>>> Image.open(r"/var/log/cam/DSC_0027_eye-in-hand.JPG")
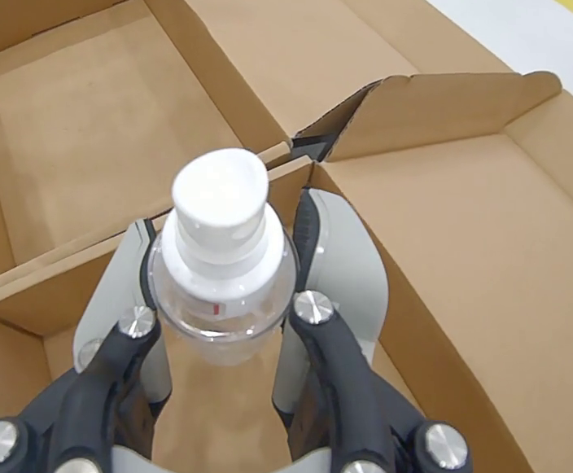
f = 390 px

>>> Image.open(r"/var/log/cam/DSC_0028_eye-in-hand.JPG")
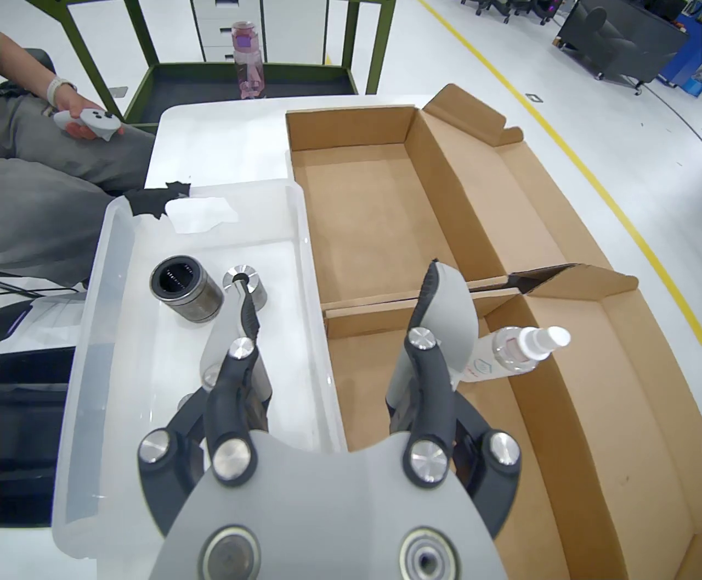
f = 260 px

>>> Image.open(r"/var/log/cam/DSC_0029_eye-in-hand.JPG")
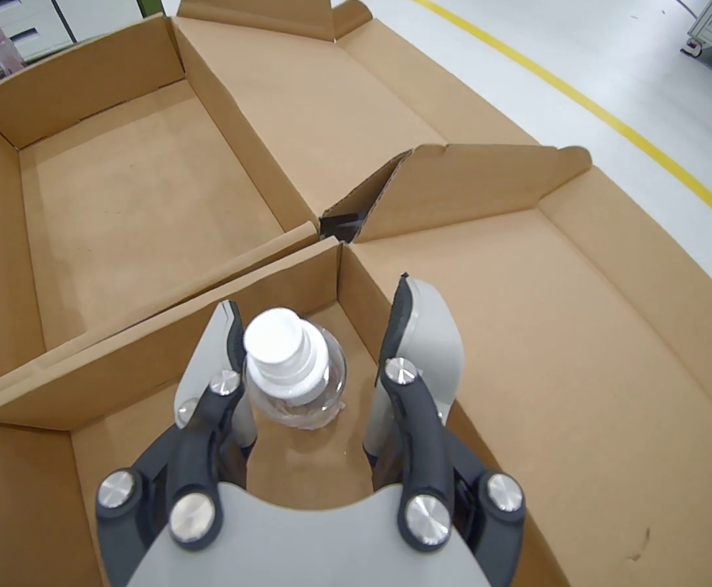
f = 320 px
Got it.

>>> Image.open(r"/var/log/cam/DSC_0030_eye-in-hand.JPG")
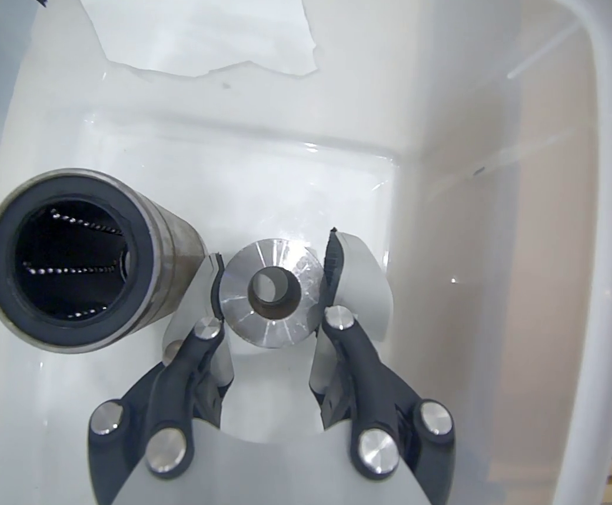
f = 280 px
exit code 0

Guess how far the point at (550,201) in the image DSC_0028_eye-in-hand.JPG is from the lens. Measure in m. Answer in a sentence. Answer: The point at (550,201) in the image DSC_0028_eye-in-hand.JPG sits about 0.431 meters away.
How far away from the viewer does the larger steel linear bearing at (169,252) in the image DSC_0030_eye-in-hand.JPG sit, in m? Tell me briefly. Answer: Maybe 0.080 meters.
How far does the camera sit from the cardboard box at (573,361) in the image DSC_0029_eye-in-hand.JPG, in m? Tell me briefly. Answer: Looks like 0.182 meters.
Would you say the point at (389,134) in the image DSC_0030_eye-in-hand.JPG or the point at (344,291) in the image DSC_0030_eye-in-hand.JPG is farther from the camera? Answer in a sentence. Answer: The point at (389,134) in the image DSC_0030_eye-in-hand.JPG lies farther out.
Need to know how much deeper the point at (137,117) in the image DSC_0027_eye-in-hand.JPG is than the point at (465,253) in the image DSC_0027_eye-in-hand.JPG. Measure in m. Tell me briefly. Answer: Looks like 0.097 meters.
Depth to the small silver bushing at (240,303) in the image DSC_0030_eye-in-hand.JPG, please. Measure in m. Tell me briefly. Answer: Somewhere near 0.094 meters.
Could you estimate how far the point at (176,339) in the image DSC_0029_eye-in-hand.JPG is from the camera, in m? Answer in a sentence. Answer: It's roughly 0.163 meters from the lens.
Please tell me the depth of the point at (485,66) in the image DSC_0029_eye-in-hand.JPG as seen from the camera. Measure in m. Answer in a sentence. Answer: It's 1.510 meters away.
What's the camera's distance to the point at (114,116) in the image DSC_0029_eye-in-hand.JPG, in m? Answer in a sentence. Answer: The depth is 0.308 meters.
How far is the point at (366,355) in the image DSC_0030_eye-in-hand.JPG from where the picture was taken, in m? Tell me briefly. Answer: About 0.079 meters from the camera.
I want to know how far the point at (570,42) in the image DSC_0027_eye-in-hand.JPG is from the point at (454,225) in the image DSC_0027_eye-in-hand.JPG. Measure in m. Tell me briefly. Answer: About 1.578 meters apart.
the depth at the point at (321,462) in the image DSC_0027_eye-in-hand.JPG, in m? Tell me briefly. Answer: 0.065 meters from the camera.
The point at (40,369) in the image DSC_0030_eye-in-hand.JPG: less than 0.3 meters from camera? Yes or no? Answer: yes
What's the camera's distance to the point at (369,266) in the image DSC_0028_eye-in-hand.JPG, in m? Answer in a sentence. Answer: I'd say 0.348 meters.
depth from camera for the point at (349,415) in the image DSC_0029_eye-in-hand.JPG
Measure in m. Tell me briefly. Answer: Roughly 0.196 meters from the viewpoint.
